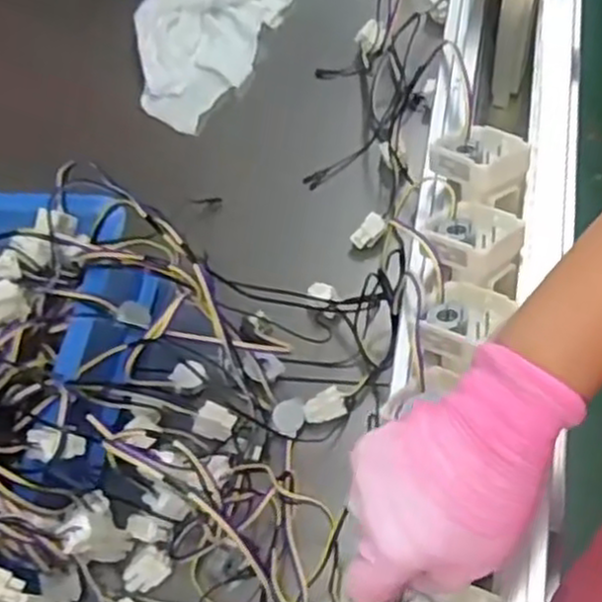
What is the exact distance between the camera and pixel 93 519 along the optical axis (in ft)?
1.65

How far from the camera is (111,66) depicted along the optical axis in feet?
3.92

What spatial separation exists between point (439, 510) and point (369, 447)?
0.143 ft

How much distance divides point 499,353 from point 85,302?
366 millimetres

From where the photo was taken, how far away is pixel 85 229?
64.1 cm

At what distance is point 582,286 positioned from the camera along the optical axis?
0.32 metres

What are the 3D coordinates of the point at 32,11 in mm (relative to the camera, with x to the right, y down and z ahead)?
(-344, -385, 1167)

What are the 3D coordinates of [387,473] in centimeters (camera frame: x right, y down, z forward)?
(3.8, 7.5, 30.9)

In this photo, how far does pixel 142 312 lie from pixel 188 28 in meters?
0.38

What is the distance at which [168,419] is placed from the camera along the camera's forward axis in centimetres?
60.8

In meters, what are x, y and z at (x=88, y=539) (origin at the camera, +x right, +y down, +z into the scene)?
(-0.126, 0.151, 0.488)

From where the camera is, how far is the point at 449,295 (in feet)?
1.54

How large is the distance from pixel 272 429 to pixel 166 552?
0.378 feet

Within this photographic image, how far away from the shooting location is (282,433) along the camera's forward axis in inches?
22.87

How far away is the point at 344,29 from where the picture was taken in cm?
83.6

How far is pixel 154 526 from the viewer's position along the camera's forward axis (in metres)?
0.56
